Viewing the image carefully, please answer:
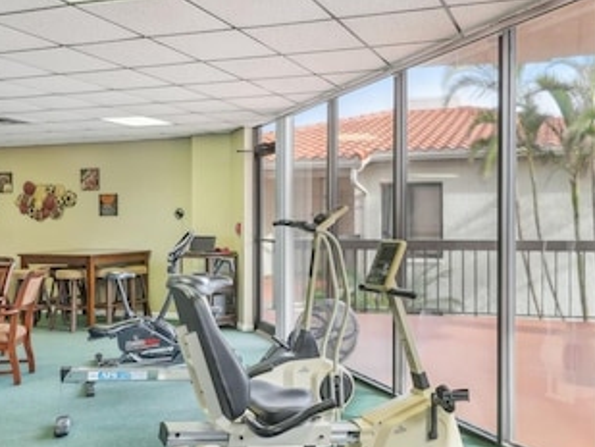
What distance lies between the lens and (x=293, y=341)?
3597mm

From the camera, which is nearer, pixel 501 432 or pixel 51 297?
pixel 501 432

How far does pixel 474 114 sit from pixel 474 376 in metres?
1.83

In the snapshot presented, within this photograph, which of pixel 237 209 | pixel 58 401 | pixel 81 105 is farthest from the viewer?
pixel 237 209

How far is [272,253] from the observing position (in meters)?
6.82

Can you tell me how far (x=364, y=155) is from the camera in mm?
5025

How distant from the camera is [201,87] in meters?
5.15

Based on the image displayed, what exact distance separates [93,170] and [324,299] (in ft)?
17.2

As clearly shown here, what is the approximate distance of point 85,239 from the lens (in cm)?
896

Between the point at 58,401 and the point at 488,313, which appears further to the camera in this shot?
the point at 58,401

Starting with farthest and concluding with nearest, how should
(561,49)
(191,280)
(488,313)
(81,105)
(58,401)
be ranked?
(81,105)
(58,401)
(488,313)
(561,49)
(191,280)

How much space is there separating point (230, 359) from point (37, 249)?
802 centimetres

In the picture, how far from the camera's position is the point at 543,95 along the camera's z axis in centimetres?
310

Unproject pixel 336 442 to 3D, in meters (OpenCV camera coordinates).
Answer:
(0.17, 0.91, 2.35)

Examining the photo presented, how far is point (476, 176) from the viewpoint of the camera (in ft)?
12.1

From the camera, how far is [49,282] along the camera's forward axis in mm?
8547

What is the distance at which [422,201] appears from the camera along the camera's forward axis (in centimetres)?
413

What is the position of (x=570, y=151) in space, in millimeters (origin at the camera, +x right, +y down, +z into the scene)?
(1485, -391, 2907)

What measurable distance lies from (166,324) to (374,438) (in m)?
2.98

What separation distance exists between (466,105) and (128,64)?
98.3 inches

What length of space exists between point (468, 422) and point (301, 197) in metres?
3.35

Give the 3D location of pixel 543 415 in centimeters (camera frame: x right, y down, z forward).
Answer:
(149, 116, 324)
